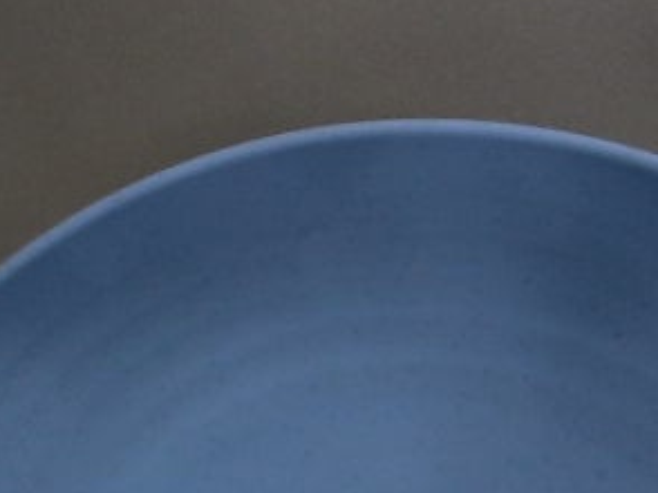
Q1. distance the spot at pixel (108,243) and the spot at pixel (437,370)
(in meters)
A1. 0.063 meters

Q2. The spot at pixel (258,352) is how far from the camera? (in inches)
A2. 7.5 inches

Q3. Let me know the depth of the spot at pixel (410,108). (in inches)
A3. 7.8 inches

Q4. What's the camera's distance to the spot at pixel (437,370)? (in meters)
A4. 0.188 meters

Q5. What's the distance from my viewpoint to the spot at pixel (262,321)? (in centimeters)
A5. 18.7 centimeters

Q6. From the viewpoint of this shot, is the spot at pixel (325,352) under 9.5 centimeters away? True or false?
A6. false

